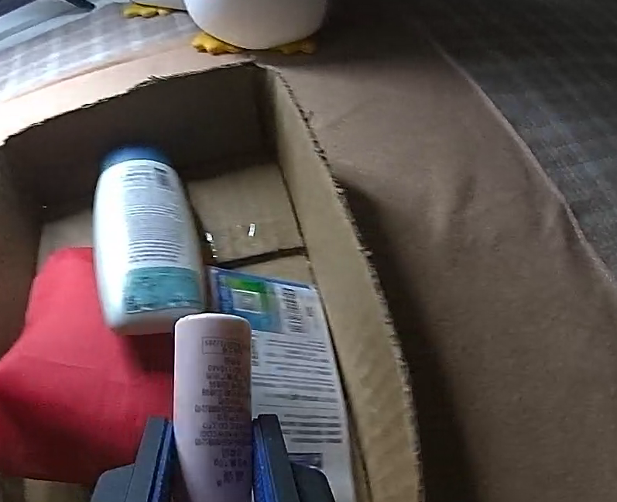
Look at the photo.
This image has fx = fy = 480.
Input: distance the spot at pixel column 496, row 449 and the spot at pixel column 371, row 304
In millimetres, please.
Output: 97 millimetres
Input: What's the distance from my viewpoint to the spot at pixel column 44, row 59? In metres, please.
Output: 0.42 metres
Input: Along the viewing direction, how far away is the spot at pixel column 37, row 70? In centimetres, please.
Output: 41 centimetres
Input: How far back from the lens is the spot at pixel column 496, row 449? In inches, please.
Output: 8 inches
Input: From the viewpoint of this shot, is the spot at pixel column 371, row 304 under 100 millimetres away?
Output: no
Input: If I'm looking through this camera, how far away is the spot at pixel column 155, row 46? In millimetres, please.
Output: 401 millimetres
